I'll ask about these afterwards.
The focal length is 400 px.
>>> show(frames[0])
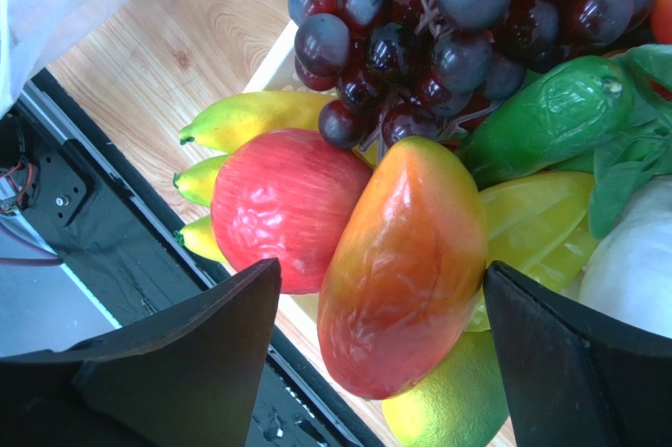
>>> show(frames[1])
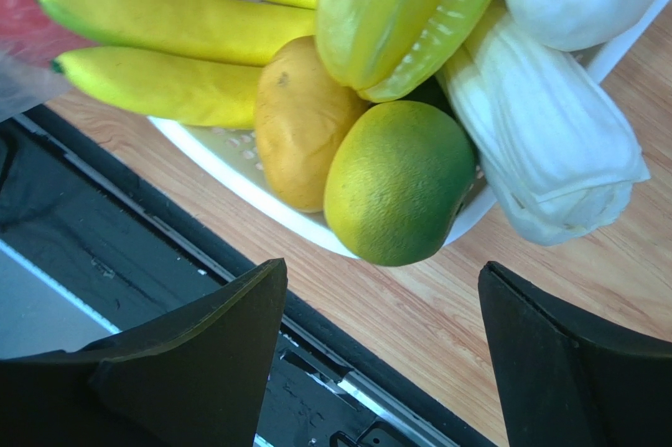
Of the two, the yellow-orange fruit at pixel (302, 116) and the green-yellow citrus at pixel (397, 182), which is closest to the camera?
the green-yellow citrus
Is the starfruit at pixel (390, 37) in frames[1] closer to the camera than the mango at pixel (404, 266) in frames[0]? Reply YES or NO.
NO
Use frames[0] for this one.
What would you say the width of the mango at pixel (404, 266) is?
5.3 centimeters
